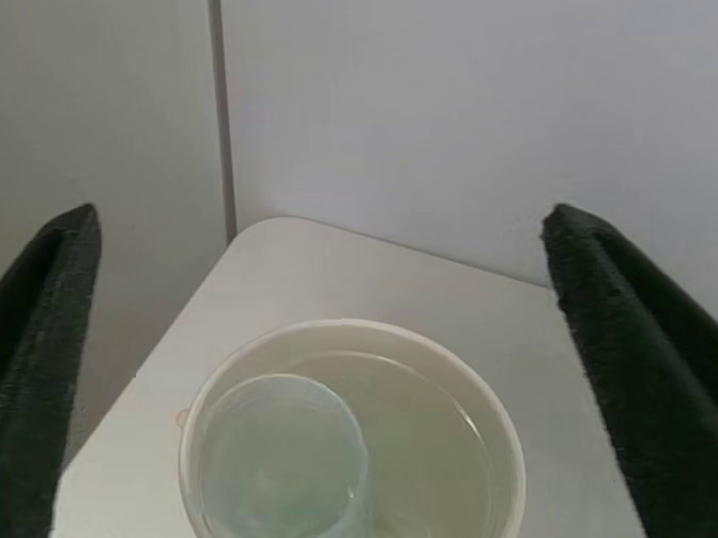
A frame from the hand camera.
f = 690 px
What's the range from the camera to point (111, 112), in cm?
40.9 centimeters
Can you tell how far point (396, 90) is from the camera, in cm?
31.0 centimeters
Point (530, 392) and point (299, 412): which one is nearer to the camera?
Point (299, 412)
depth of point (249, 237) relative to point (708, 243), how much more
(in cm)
6.5 centimeters
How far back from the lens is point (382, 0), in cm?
28.3 centimeters
